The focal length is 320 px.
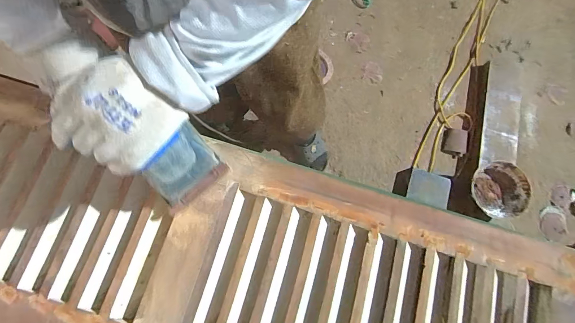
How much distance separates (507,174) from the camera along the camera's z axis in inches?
44.75

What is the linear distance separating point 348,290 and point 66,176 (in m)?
0.428

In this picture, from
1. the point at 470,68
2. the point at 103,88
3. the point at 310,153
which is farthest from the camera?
the point at 470,68

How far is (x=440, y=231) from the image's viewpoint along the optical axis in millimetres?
445

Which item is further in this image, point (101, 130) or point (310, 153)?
point (310, 153)

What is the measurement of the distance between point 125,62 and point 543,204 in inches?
59.14

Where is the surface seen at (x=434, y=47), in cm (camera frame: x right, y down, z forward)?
(63.6, -49.6, 133.8)

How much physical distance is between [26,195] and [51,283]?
12.9cm

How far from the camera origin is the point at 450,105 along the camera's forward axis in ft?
4.270

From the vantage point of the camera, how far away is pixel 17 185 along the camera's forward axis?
1.488ft

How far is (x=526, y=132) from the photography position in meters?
1.269

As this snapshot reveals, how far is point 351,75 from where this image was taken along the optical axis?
1317 millimetres

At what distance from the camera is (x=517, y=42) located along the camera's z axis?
4.554 feet

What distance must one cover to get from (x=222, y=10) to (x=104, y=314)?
402 mm

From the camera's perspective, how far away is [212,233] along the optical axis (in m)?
0.446

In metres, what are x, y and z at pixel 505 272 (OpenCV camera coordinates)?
(0.304, 0.154, 0.442)

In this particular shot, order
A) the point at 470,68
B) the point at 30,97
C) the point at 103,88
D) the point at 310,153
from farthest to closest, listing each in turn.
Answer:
the point at 470,68, the point at 310,153, the point at 30,97, the point at 103,88

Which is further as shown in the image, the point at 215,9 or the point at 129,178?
the point at 129,178

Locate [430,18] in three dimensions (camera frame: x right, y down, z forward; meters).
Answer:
(0.636, -0.638, 1.370)

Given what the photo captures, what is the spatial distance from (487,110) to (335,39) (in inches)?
26.60

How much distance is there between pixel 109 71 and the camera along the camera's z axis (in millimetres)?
284

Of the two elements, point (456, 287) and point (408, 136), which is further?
point (408, 136)

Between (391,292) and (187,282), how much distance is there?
0.277m
